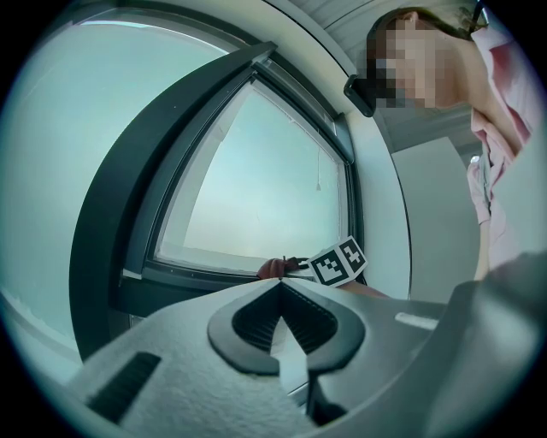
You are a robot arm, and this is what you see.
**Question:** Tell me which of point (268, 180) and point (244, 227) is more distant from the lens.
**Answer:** point (268, 180)

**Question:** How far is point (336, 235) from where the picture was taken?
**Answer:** approximately 683 mm

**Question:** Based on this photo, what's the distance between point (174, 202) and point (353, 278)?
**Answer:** approximately 382 mm

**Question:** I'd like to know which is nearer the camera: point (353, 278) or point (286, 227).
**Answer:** point (353, 278)

